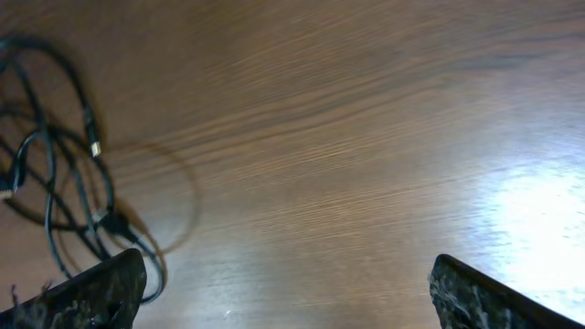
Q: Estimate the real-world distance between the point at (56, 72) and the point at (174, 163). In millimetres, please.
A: ~144 mm.
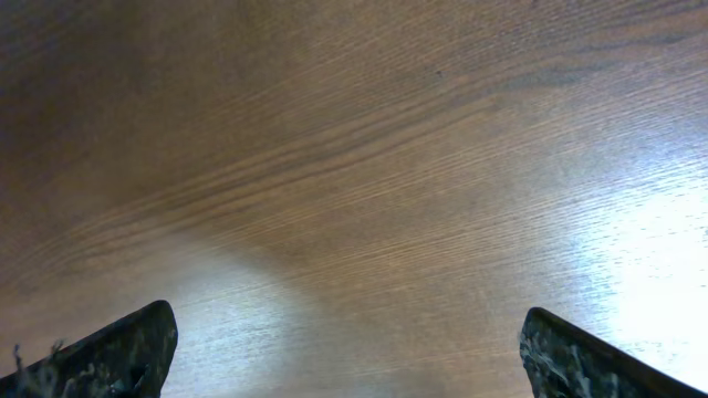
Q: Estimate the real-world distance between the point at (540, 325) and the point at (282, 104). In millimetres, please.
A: ~212 mm.
